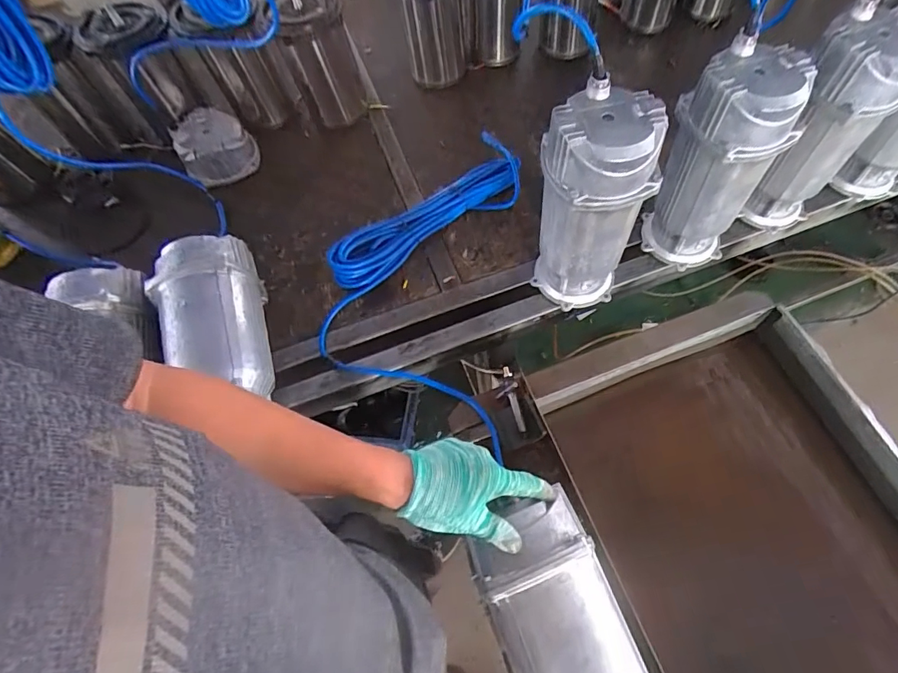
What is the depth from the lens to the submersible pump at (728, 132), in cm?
65.7
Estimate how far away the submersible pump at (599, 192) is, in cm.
62.7
